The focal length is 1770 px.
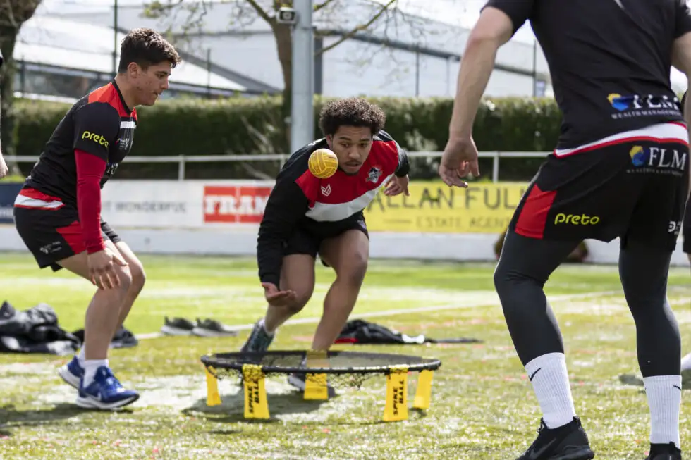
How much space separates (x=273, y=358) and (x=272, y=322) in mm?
463

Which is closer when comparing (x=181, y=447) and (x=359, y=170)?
(x=181, y=447)

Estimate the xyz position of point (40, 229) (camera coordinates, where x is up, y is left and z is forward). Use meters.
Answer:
(0.00, 1.56, 9.05)

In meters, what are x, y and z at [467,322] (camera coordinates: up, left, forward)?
(-0.84, -1.11, 16.10)

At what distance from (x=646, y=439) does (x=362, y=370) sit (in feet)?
5.01

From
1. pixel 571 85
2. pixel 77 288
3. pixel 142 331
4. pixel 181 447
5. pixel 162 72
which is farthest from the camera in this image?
pixel 77 288

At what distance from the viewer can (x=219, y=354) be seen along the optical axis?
9.43 metres

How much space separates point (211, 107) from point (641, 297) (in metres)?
40.3

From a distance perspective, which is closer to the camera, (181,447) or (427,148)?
(181,447)

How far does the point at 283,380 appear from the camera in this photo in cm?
1055

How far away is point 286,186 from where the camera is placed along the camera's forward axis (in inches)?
353

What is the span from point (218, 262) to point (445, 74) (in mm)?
32690

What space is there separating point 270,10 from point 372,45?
18.3 ft

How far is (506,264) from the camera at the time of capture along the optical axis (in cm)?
601

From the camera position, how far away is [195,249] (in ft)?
120

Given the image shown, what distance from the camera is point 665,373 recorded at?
6.11 meters

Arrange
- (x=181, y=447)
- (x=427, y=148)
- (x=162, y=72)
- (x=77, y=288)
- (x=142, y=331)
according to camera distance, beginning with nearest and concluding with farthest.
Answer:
(x=181, y=447)
(x=162, y=72)
(x=142, y=331)
(x=77, y=288)
(x=427, y=148)

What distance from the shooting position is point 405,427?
8082 millimetres

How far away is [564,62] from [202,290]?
651 inches

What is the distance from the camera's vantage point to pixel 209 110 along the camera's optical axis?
46.0 metres

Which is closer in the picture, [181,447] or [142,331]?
[181,447]

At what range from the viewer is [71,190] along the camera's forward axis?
9057 millimetres

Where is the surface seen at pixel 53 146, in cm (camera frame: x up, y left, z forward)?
(42, 147, 892)
